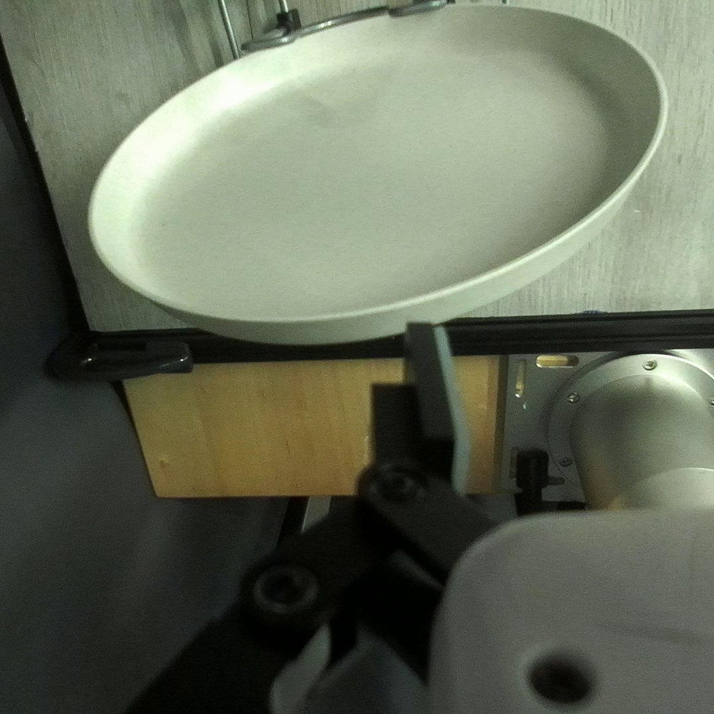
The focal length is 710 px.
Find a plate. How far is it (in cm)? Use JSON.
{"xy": [387, 173], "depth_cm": 33.7}
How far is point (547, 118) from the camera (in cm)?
33.3
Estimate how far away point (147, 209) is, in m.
0.344
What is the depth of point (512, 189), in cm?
30.5
